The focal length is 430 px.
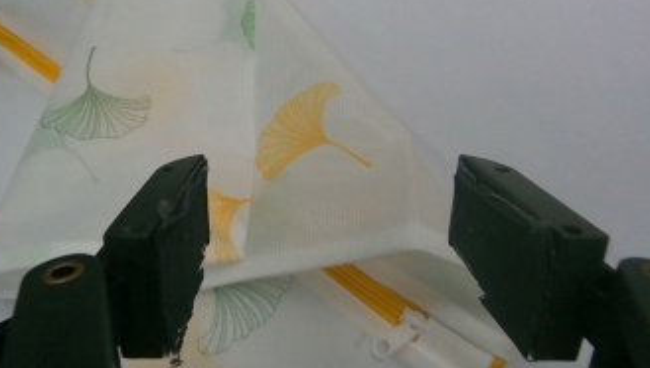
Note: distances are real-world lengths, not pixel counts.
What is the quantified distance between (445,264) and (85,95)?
0.653 ft

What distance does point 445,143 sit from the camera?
0.699 feet

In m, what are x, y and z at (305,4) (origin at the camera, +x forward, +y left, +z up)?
(0.277, 0.013, 0.118)

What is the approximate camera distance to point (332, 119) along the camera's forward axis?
8.78 inches

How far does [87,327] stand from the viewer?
0.180ft

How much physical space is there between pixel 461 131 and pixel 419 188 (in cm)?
4.1

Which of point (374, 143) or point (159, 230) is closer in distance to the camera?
point (159, 230)

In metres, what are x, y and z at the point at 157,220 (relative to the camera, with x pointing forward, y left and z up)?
(0.072, 0.029, -0.006)

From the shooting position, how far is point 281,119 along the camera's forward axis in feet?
0.74

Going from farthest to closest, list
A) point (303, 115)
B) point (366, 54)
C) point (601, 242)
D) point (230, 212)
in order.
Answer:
1. point (366, 54)
2. point (303, 115)
3. point (230, 212)
4. point (601, 242)

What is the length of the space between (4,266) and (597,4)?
35.4 centimetres

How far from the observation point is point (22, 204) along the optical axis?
0.20 m

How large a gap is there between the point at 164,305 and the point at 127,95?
19.7cm

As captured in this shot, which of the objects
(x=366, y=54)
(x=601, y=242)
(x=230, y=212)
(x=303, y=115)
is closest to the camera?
(x=601, y=242)

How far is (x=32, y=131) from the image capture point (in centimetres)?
23.4

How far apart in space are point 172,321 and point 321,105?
170mm

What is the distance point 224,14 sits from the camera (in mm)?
274

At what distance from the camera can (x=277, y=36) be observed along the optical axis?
0.857 ft

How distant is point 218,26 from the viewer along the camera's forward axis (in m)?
0.27

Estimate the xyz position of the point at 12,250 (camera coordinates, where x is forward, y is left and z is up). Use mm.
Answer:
(191, 146, -31)

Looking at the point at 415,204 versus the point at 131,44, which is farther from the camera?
the point at 131,44

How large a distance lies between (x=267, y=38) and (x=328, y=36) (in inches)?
1.49
